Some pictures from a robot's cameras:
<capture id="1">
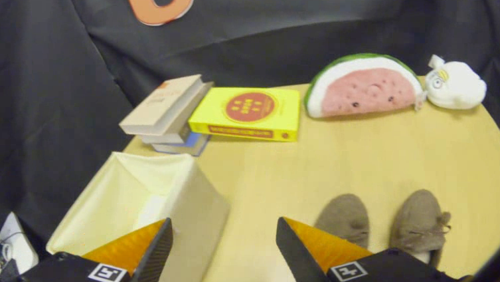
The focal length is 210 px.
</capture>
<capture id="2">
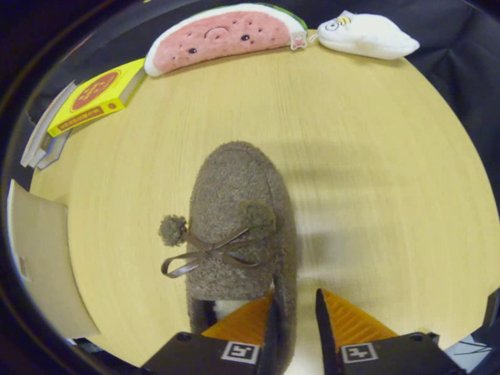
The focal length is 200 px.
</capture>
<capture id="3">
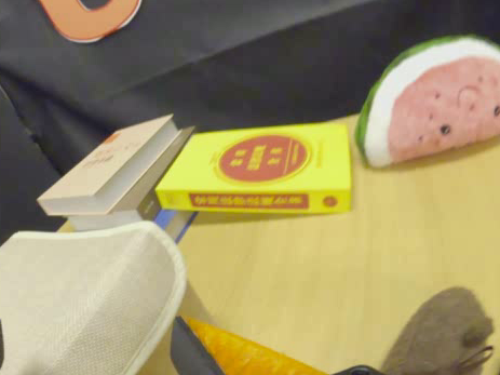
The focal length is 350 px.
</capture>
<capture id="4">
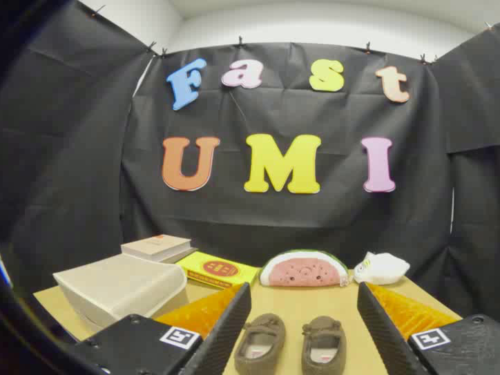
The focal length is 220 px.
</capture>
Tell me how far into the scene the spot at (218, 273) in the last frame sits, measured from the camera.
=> 27.9 in
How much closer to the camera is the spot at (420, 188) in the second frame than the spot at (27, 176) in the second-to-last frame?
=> 29.9 in
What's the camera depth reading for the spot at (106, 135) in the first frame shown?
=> 37.0 in
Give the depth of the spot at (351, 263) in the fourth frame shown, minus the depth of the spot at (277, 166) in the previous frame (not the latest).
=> 17.6 in
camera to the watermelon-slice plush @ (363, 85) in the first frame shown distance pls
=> 16.6 in
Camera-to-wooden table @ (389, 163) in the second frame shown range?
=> 7.6 in
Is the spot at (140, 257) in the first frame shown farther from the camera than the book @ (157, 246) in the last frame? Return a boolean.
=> false
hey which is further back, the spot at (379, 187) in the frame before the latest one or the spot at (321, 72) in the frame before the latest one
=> the spot at (321, 72) in the frame before the latest one
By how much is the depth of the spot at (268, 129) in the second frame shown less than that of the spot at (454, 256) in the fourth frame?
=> 17.3 in
